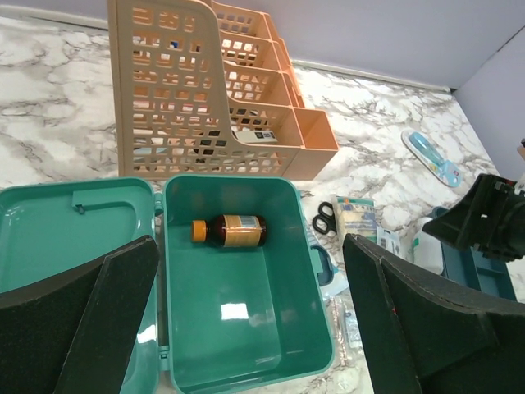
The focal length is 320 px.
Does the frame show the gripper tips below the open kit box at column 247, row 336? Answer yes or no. no
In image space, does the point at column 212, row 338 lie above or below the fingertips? below
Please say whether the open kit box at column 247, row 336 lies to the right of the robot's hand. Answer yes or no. no
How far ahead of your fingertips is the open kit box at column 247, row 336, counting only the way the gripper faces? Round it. roughly 2in
